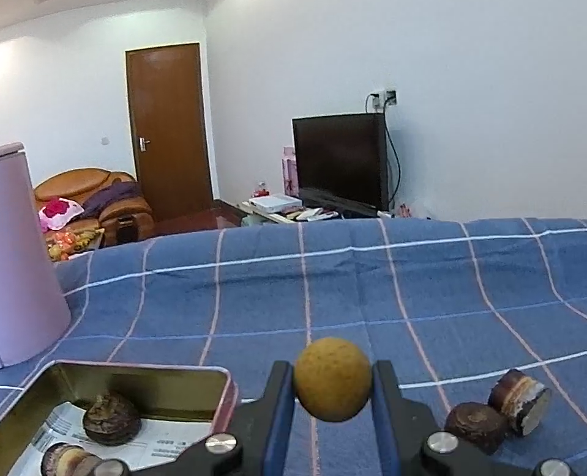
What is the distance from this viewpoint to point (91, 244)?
197.9 centimetres

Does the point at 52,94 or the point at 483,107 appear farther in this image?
the point at 52,94

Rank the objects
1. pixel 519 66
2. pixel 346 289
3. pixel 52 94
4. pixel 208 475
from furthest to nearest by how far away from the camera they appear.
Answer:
pixel 52 94
pixel 519 66
pixel 346 289
pixel 208 475

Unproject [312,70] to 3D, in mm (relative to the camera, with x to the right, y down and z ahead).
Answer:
(96, -1038, 2147)

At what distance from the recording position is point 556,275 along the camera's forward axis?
336 millimetres

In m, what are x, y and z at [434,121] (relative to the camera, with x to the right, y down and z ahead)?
(0.568, -0.495, 1.415)

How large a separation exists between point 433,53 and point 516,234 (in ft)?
4.16

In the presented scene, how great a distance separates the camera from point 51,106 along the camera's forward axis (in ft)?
10.71

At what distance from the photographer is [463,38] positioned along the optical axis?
1176mm

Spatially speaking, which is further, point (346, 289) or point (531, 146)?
point (531, 146)

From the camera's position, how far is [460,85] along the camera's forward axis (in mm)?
1251

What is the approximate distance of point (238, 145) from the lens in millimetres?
3542

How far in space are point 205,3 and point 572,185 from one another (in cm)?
437.3

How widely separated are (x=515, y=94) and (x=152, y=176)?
3790mm

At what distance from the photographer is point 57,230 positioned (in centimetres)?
273.0

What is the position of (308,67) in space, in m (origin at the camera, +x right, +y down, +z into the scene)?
(0.074, -1.068, 2.166)

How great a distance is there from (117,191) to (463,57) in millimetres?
3040

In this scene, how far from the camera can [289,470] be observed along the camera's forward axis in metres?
0.18

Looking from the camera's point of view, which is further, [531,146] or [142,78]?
[142,78]

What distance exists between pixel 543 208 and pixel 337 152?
1035 mm

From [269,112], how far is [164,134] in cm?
179.4

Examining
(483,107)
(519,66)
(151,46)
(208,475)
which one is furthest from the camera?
(151,46)

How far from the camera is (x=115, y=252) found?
1.386 ft
